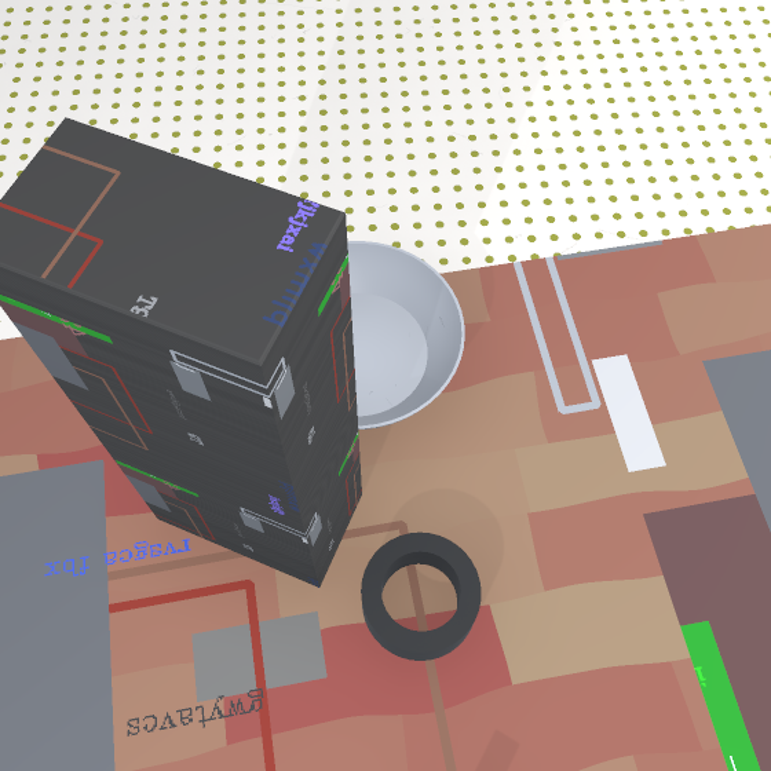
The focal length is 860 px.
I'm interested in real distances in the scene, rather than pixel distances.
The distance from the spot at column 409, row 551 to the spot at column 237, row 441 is 13.5 cm.
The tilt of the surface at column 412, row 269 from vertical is 28 deg.
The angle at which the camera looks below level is 63 deg.
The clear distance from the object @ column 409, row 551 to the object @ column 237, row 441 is 1.7 cm.
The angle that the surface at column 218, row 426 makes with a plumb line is 0 deg.
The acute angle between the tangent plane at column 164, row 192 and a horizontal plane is 0 deg.
